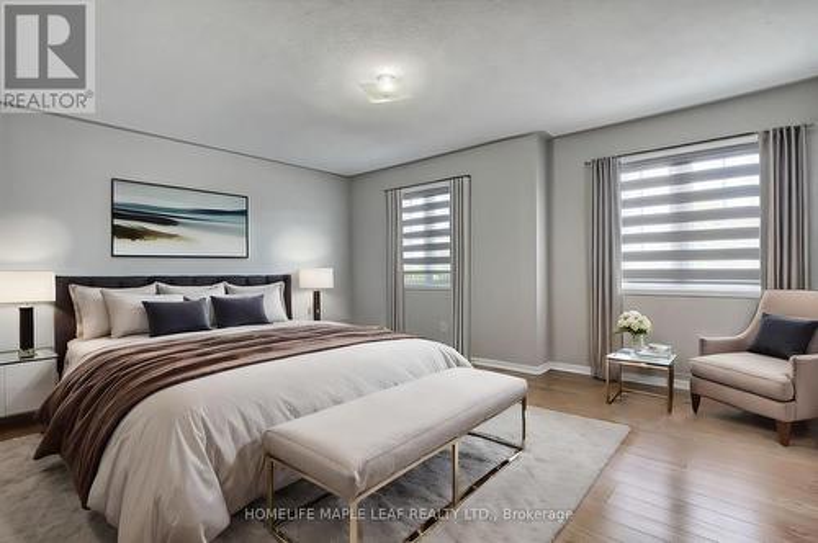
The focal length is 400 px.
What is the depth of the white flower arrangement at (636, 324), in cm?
361.3
